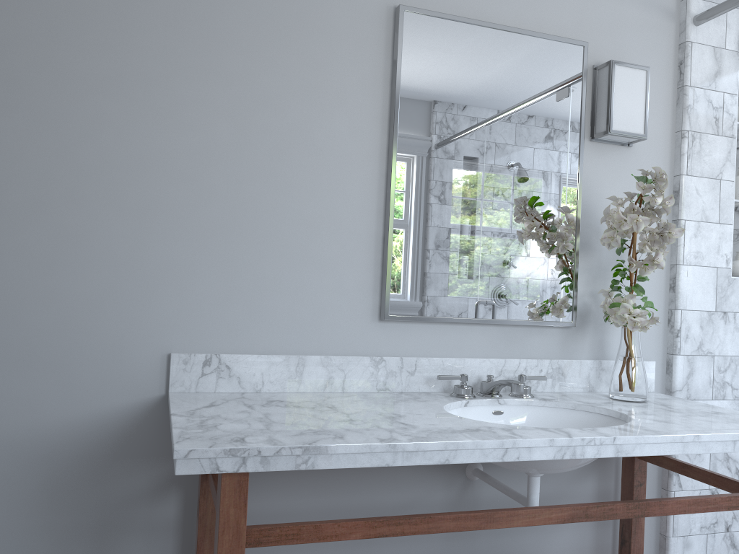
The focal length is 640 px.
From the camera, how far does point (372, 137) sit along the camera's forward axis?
1.98 metres

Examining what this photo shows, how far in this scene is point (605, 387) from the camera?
87.3 inches

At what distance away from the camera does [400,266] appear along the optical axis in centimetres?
197

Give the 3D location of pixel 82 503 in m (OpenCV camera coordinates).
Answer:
(-0.77, 0.61, 1.71)

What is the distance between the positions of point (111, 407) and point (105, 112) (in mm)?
802

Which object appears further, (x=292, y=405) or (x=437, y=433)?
(x=292, y=405)

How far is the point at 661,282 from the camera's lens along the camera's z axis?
2319 millimetres

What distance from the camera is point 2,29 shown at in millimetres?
1661

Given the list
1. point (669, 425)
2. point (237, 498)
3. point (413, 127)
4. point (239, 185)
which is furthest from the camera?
point (413, 127)

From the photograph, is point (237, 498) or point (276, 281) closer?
point (237, 498)

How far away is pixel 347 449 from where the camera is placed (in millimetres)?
1282

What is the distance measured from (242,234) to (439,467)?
37.8 inches

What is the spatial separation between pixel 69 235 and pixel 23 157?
0.75ft

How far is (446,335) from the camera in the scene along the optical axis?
80.7 inches

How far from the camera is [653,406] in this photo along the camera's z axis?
195 cm

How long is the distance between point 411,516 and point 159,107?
1.26m

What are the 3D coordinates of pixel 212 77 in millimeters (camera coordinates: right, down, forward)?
(-448, -569, 1827)

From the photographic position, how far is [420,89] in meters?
2.00

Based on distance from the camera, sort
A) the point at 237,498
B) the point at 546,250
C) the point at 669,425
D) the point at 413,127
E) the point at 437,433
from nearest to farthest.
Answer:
the point at 237,498 < the point at 437,433 < the point at 669,425 < the point at 413,127 < the point at 546,250

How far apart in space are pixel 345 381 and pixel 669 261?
1288mm

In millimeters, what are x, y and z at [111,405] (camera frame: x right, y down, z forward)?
(-701, 350, 1738)

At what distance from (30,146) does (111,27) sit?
389mm

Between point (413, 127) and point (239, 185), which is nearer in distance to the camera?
point (239, 185)
